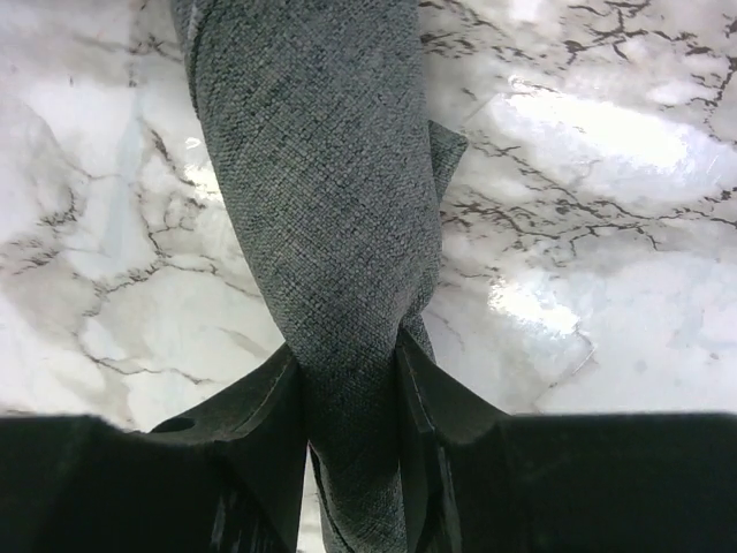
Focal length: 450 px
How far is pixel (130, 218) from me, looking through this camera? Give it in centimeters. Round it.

16

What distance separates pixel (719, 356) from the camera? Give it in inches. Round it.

6

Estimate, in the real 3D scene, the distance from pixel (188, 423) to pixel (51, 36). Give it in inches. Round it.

6

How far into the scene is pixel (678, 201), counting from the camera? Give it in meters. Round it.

0.13

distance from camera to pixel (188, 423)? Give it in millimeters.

74

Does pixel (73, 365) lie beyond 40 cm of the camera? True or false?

False.

